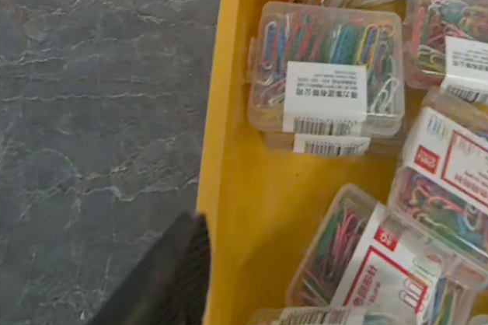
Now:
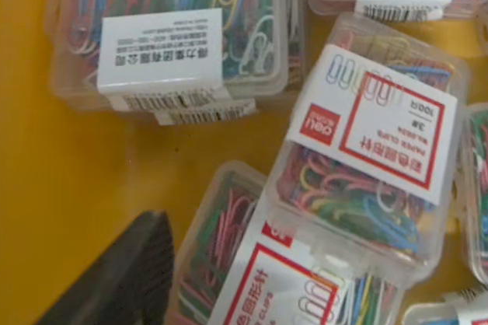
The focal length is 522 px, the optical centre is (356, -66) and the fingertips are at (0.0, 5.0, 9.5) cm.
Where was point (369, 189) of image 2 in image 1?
[459, 212]
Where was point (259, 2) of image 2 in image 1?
[382, 69]
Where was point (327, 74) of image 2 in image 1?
[428, 126]
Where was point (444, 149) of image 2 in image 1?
out of view
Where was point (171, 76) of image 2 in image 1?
[332, 107]
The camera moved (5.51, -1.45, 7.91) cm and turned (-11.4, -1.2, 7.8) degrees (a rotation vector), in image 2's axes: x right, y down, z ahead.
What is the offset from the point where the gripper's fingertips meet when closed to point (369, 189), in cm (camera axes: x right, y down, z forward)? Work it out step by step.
Same point in image 1: (459, 212)
Lens distortion: small
With the camera's turn undone = (459, 212) rotated by (11.4, 1.2, -7.8) degrees = (490, 76)
Parallax in x = 490 - 369 = 121 px
Pixels from centre = 490 - 356 = 134 px
Depth = (focal length * move right - pixels from centre * move ahead) / parallax = (522 * 5.51 - 134 * 7.91) / 121 = (2876.22 - 1059.94) / 121 = 1816.28 / 121 = 15.0 cm
Right of the camera: about 0.4 cm
Down from the camera: about 6.9 cm
From the fingertips = (right, down, depth) - fingertips = (0.4, 6.9, 15.0) - (0.0, 5.0, 9.5) = (0.4, 1.9, 5.5) cm
Between the fingers? no
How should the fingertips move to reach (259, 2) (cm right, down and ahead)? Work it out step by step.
Same point in image 1: (382, 69)
Lens distortion: small
With the camera's turn undone = (382, 69) rotated by (11.4, 1.2, -7.8) degrees = (403, -43)
Parallax in x = 403 - 259 = 144 px
Pixels from centre = 403 - 356 = 47 px
Depth = (focal length * move right - pixels from centre * move ahead) / parallax = (522 * 5.51 - 47 * 7.91) / 144 = (2876.22 - 371.77) / 144 = 2504.45 / 144 = 17.4 cm
Right of the camera: about -3.3 cm
Down from the camera: about 2.1 cm
From the fingertips = (right, down, depth) - fingertips = (-3.3, 2.1, 17.4) - (0.0, 5.0, 9.5) = (-3.3, -2.9, 7.9) cm
Between the fingers? no
